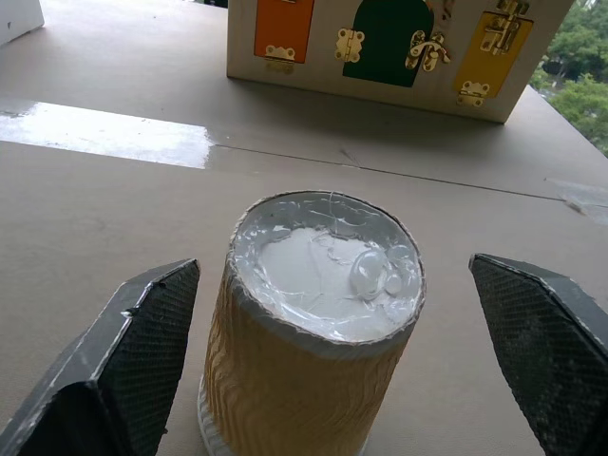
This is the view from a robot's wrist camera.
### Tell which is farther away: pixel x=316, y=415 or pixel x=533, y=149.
pixel x=533, y=149

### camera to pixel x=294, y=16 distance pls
approximately 32.6 cm

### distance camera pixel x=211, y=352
approximately 10.6 cm

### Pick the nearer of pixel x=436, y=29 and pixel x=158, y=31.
pixel x=436, y=29

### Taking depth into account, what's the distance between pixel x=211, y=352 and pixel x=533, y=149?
approximately 34.4 cm

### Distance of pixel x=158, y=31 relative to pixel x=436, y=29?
approximately 30.5 cm

